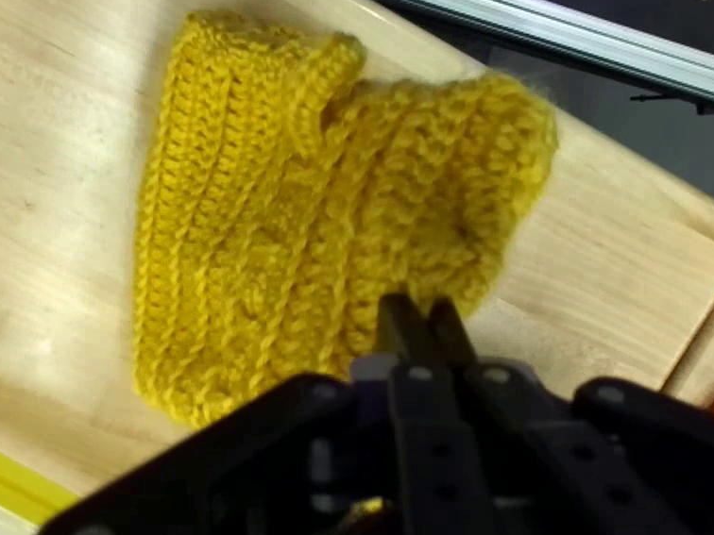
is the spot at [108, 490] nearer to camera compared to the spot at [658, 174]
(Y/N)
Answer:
Y
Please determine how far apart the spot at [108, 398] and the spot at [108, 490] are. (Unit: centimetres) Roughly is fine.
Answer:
28cm
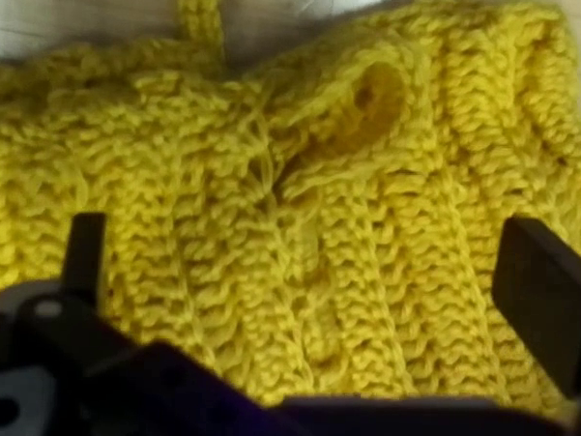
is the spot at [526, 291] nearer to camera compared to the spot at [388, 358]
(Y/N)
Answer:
Y
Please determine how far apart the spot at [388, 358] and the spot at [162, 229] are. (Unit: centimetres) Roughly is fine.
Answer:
8cm
